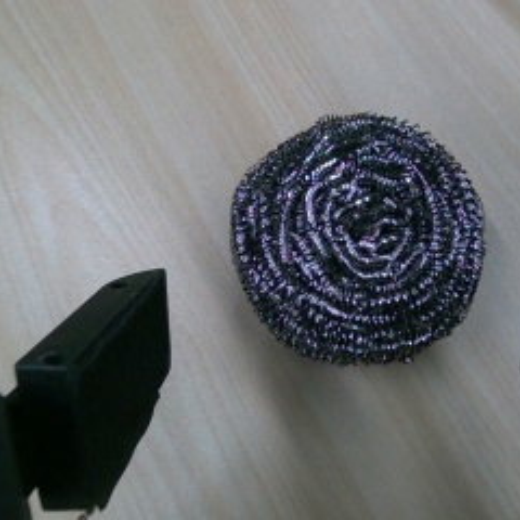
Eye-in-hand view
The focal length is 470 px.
- Before I do anything, I need to know how wide the round silvery steel-wool scrubber at (360, 245) is.
(1) 5.7 centimeters
(2) 2.7 centimeters
- (1) 5.7 centimeters
- i need the depth for the round silvery steel-wool scrubber at (360, 245)
(1) 43.2 centimeters
(2) 10.3 centimeters
(3) 26.8 centimeters
(4) 16.6 centimeters
- (2) 10.3 centimeters
